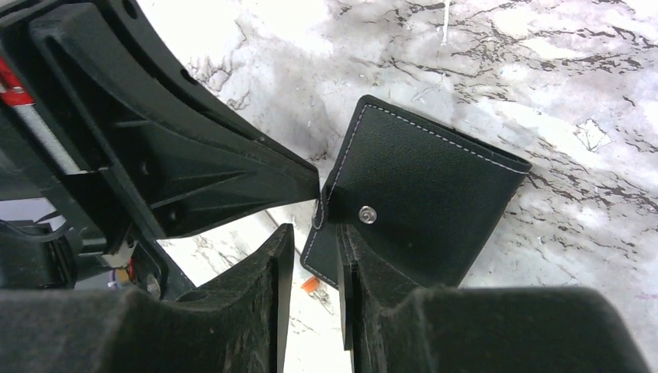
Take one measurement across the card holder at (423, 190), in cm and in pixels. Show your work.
Actual span ≈ 8.0 cm
Edges: (326, 180), (483, 245)
Span in pixels = √((483 − 326)² + (245 − 180)²) = 170 px
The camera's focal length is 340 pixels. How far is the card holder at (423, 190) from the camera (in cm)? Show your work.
Depth = focal length × actual span / span in pixels = 340 × 8.0 / 170 = 16.0 cm
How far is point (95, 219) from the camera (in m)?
0.137
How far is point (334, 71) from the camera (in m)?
0.193
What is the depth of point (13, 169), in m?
0.124
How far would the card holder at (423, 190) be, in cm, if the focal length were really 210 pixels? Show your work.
Depth = focal length × actual span / span in pixels = 210 × 8.0 / 170 = 9.9 cm
